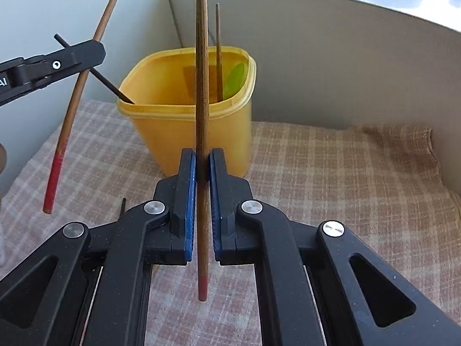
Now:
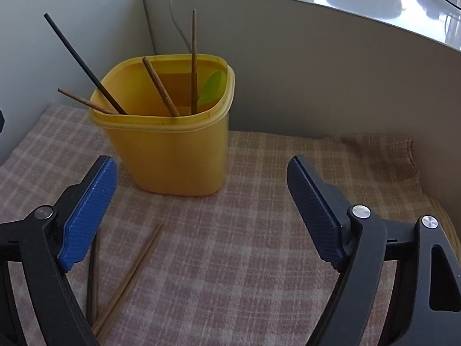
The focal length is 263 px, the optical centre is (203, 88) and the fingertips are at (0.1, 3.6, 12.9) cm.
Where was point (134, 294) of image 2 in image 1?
[156, 279]
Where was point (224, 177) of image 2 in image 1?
[247, 165]
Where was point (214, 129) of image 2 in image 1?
[236, 117]
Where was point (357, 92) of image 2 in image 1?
[377, 82]
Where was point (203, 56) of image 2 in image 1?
[227, 48]
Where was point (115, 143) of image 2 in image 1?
[142, 134]
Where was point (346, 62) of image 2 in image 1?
[368, 52]
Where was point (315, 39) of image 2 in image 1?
[336, 29]
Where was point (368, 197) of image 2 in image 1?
[388, 187]
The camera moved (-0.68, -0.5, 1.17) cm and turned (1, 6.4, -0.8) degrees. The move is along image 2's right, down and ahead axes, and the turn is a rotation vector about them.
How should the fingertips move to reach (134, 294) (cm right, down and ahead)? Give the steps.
Same point in image 1: (156, 279)
Lens distortion: too large to triangulate
Depth ≈ 20.0 cm
Right of the camera ≈ -7.0 cm
Down from the camera ≈ 21.1 cm
Offset = (right, down, depth) - fingertips = (-7.0, 21.1, 20.0) - (0.1, 3.6, 12.9) = (-7.1, 17.5, 7.1) cm
Would closing now pinch that exact spot? no
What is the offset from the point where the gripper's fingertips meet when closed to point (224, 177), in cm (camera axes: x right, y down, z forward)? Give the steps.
Same point in image 1: (247, 165)
Lens distortion: small
Corrected for the turn = (247, 165) rotated by (-1, -6.4, 0.8) degrees = (216, 169)
Parallax in x = 216 - 224 = -8 px, too small to triangulate
Depth ≈ 30.6 cm
Right of the camera ≈ 2.6 cm
Down from the camera ≈ 10.8 cm
Offset = (right, down, depth) - fingertips = (2.6, 10.8, 30.6) - (0.1, 3.6, 12.9) = (2.5, 7.2, 17.7) cm
Would closing now pinch that exact spot? no
